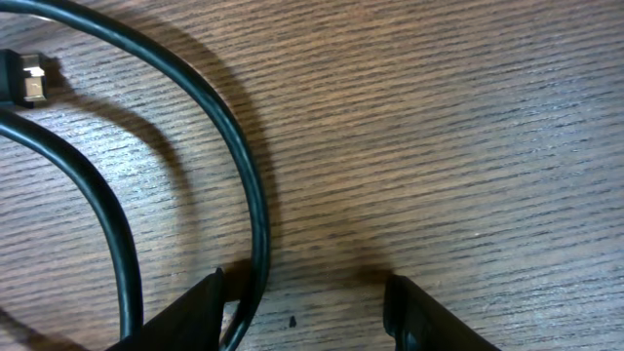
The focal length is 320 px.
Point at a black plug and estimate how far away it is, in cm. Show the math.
Location: (22, 74)
Edge pixels: (22, 55), (22, 106)
Size in pixels = 106 - 55 = 51 px
True size: about 1.4 cm
Depth = focal length * true size / size in pixels = 320 * 1.4 / 51 = 8.8 cm
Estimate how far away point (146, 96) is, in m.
0.091
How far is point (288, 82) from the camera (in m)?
0.090
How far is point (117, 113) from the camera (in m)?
0.092
